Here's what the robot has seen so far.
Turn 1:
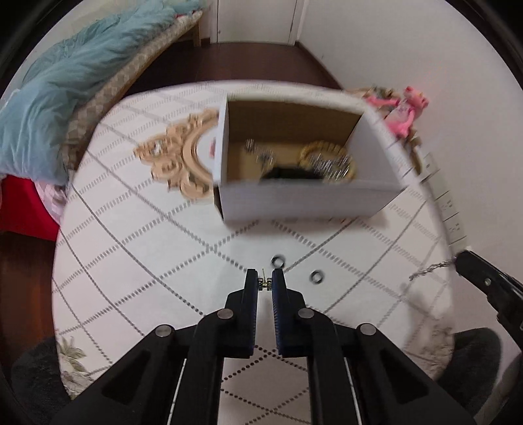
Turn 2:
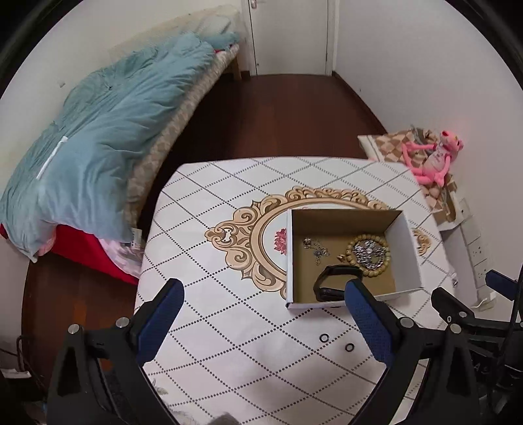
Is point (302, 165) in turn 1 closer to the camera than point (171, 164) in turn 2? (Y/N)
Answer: Y
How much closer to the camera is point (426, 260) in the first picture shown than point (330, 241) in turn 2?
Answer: 3.8 in
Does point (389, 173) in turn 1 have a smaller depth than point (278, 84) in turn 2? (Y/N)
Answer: Y
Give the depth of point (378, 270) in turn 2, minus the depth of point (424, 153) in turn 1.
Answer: -12.2 in
